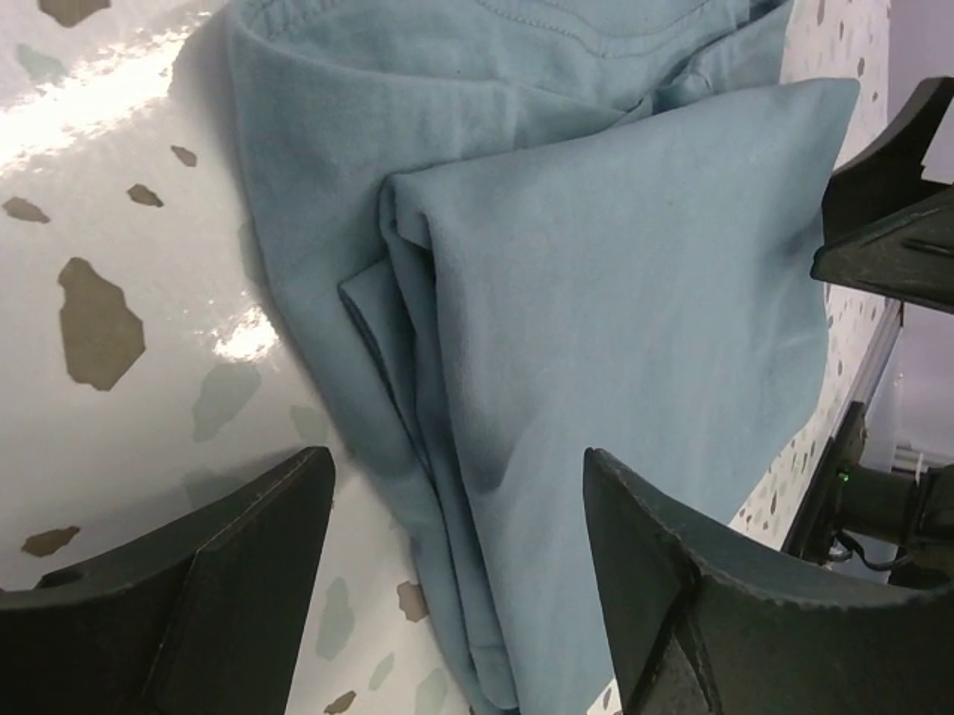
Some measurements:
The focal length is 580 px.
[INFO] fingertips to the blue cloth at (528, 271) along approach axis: 42 millimeters
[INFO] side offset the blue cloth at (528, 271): 20 millimeters right
